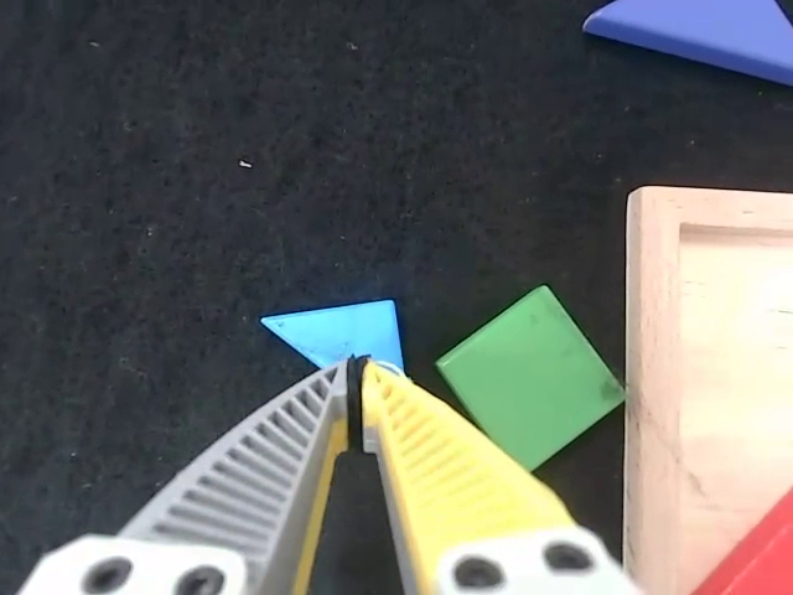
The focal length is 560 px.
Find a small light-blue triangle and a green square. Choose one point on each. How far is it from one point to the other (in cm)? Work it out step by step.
Small light-blue triangle: pixel (337, 332), depth: about 14.2 cm
Green square: pixel (530, 374), depth: about 14.1 cm
Difference in the image plane: about 4.9 cm
Depth difference = 14.2 - 14.1 = 0.1 cm
Straight-line distance = sqrt(difference in the image plane^2 + depth difference^2) = sqrt(4.9^2 + 0.1^2) = 4.9 cm
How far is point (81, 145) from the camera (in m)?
0.15
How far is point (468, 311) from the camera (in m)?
0.15
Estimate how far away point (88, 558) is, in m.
0.07
